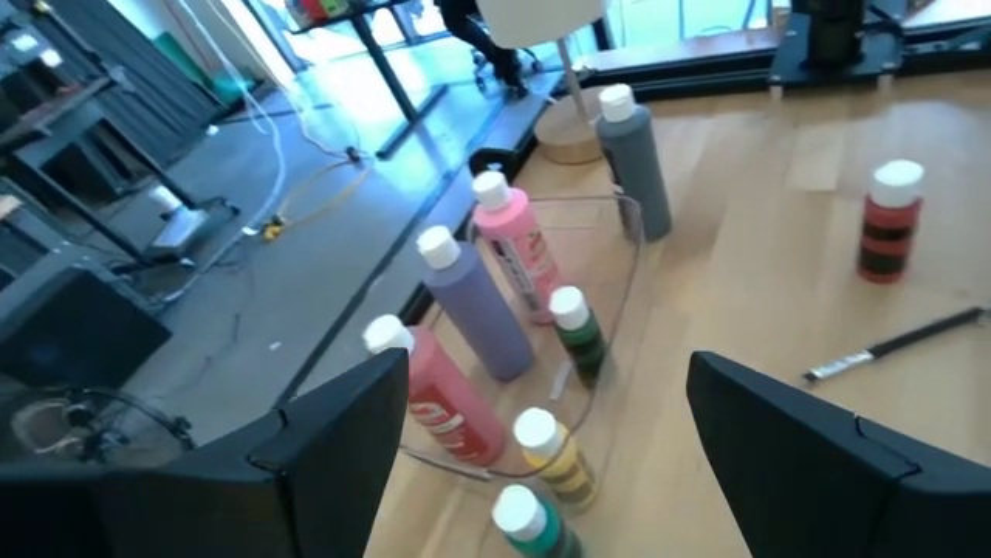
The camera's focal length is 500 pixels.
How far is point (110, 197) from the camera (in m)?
3.80
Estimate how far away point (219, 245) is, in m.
2.95
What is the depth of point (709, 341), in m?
0.42
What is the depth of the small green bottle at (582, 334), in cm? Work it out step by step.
True size ≈ 3.0 cm
Endpoints: (564, 344), (598, 326)
Size in pixels = √((598 − 564)² + (344 − 326)²) = 38 px
Distance = focal length × true size ÷ size in pixels = 500 × 3.0 ÷ 38 = 39.5 cm
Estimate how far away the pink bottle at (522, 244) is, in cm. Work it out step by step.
True size ≈ 4.3 cm
Endpoints: (497, 256), (543, 236)
Size in pixels = √((543 − 497)² + (256 − 236)²) = 50 px
Distance = focal length × true size ÷ size in pixels = 500 × 4.3 ÷ 50 = 43.0 cm
